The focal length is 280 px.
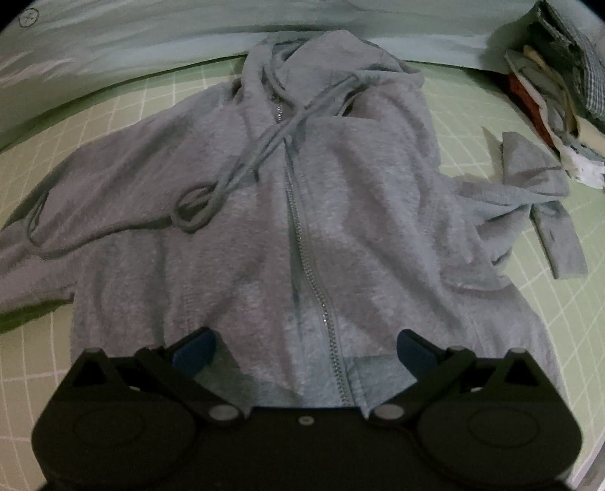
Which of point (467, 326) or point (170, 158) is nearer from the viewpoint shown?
point (467, 326)

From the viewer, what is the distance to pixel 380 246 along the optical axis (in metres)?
0.179

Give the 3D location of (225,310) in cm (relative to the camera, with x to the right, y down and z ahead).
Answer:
(-4.6, 2.8, 15.0)

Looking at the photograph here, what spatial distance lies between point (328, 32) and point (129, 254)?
1.111 feet

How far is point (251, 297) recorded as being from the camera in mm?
155

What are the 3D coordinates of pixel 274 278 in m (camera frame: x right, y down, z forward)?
(-0.020, 0.010, 0.159)

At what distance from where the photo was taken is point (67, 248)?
0.158 metres

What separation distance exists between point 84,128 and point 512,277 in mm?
507

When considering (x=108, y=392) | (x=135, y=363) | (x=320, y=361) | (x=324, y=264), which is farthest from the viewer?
(x=324, y=264)

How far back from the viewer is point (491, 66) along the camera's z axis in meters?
0.401

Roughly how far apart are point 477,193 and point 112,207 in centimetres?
31.5

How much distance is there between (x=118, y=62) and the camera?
0.214m

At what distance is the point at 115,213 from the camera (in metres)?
0.178

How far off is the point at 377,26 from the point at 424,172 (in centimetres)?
26.0

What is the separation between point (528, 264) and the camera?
22.1 cm

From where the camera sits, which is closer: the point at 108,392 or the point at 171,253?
the point at 108,392

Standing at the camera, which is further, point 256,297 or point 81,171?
point 81,171

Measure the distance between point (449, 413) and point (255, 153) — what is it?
20.5 centimetres

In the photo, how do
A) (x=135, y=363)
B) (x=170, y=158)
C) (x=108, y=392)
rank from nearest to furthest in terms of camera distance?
(x=108, y=392)
(x=135, y=363)
(x=170, y=158)

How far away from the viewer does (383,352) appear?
15.4 centimetres

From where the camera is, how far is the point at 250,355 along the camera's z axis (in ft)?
0.456

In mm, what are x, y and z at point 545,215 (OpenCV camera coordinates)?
(300, -56, 260)

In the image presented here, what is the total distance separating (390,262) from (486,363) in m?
0.108
